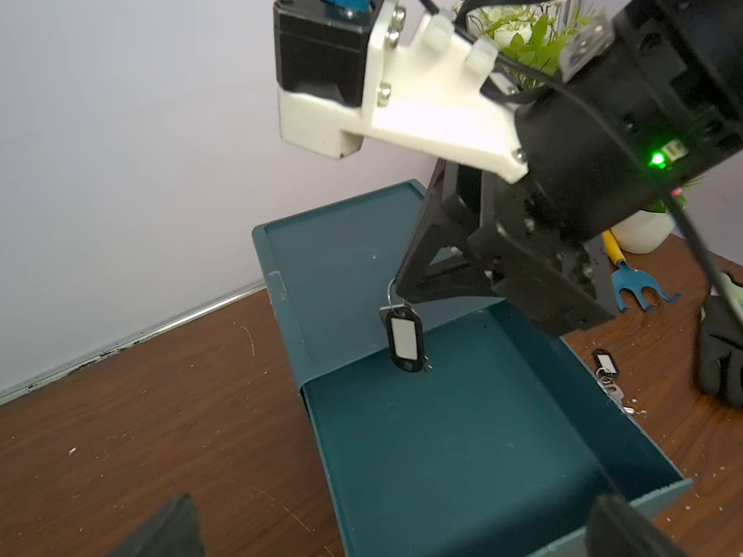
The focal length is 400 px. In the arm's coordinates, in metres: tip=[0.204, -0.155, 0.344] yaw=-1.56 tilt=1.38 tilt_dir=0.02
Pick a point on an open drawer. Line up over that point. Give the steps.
Open drawer: pixel (469, 462)
Going straight down, the gripper lands: below the image
Error right in the image ≈ 0.046 m
Error up in the image ≈ 0.108 m
Image right, in the arm's axes = (cos(yaw), sin(yaw)) = (cos(-1.56), sin(-1.56)) = (0.011, -1.000)
Image up, in the arm's axes = (-sin(yaw), cos(yaw)) = (1.000, 0.011)
Move = error right × image right + error up × image up = 0.046 × (0.011, -1.000) + 0.108 × (1.000, 0.011) = (0.109, -0.045) m
New position = tip + move = (0.204, -0.155) + (0.109, -0.045) = (0.313, -0.200) m
Length of the move = √(0.109² + (-0.045)²) = 0.118 m
Lined up to begin with (within 0.02 m)? 0.118 ≥ 0.02, so no
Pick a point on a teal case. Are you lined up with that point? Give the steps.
Teal case: pixel (337, 266)
Going straight down, the gripper lands: below the image
Error right in the image ≈ -0.050 m
Error up in the image ≈ 0.225 m
Image right, in the arm's axes = (cos(yaw), sin(yaw)) = (cos(-1.56), sin(-1.56)) = (0.011, -1.000)
Image up, in the arm's axes = (-sin(yaw), cos(yaw)) = (1.000, 0.011)
Move = error right × image right + error up × image up = -0.050 × (0.011, -1.000) + 0.225 × (1.000, 0.011) = (0.224, 0.052) m
New position = tip + move = (0.204, -0.155) + (0.224, 0.052) = (0.428, -0.103) m
Length of the move = √(0.224² + 0.052²) = 0.230 m
Lined up (within 0.02 m)? 0.230 ≥ 0.02, so no
